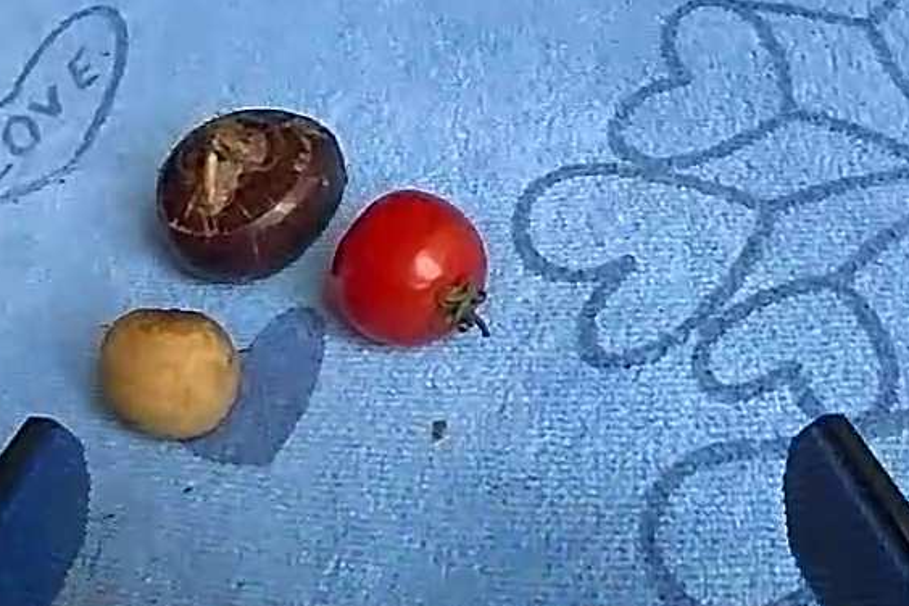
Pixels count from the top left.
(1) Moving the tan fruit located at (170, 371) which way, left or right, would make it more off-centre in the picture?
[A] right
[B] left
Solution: B
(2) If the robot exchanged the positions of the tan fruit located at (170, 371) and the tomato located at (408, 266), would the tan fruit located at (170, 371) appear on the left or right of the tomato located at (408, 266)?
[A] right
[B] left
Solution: A
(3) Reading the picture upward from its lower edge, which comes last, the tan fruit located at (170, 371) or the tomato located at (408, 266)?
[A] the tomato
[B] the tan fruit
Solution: A
